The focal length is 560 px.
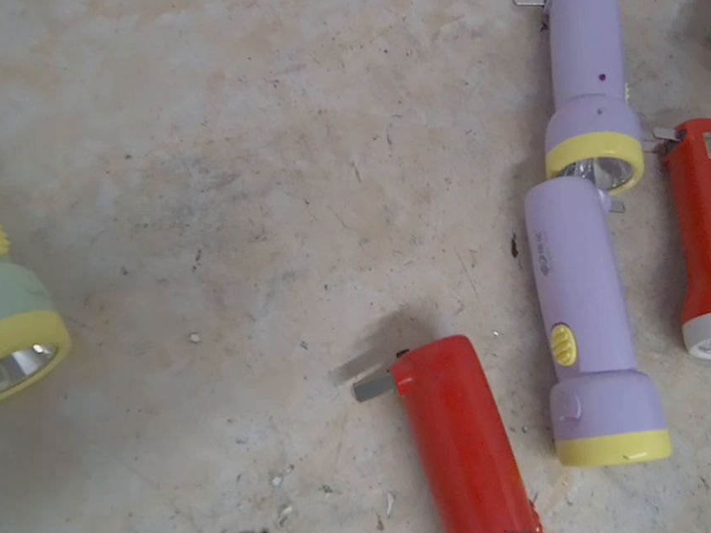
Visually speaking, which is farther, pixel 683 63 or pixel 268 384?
pixel 683 63

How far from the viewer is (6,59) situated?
0.800ft

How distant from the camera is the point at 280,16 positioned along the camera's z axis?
27.8cm

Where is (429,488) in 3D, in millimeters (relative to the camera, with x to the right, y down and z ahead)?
(31, 86, 238)

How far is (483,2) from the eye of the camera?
0.306m

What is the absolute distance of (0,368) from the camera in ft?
0.663

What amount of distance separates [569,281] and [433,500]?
104 millimetres

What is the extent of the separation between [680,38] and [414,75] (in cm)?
17.7

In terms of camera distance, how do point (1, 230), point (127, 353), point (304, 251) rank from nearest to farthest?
point (1, 230), point (127, 353), point (304, 251)

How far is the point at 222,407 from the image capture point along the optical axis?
229 mm

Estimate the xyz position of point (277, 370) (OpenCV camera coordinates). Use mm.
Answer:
(-32, 40, 237)

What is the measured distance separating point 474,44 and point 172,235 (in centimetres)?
18.5

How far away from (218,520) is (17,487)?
72 mm

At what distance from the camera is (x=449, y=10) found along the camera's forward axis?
0.301 m

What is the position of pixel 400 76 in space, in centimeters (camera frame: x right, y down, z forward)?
(2.4, -9.2, 28.4)

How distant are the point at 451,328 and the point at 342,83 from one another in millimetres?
124

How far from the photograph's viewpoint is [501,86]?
0.296 m

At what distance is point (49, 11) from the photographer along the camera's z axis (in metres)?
0.253

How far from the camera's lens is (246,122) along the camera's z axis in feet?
0.853

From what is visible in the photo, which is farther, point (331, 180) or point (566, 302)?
point (331, 180)

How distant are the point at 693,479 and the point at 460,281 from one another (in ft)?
0.459

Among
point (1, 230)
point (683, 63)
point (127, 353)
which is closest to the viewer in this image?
point (1, 230)

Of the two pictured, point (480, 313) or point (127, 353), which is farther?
point (480, 313)
